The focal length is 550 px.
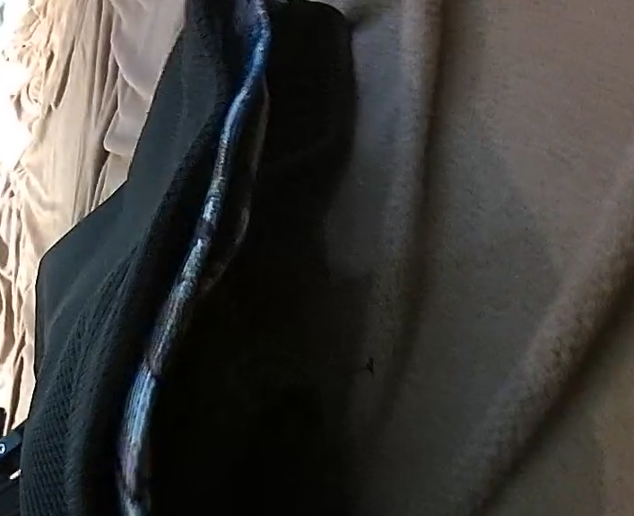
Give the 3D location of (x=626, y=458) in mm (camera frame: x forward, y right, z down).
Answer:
(76, 49, 26)

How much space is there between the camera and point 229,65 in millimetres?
107

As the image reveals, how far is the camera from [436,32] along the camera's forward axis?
0.118 m

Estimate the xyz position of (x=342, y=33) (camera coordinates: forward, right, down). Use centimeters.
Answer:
(14.5, 0.9, -5.9)

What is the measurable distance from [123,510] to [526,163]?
0.293 feet

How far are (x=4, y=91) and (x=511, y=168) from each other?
0.958 metres

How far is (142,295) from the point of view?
89 millimetres

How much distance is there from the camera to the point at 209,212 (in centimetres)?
9.4

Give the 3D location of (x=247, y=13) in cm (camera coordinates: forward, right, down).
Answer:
(11.2, -1.2, -5.1)

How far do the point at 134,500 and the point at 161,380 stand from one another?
0.019 m

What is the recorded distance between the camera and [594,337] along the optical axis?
0.084m

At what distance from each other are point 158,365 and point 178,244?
0.020 meters

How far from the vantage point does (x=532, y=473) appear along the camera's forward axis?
90mm

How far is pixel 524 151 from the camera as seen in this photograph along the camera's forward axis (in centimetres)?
9.9

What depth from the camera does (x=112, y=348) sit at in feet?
0.280

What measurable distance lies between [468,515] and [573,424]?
0.091ft

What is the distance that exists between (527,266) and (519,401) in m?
0.023

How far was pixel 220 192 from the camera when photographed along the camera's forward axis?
0.095m
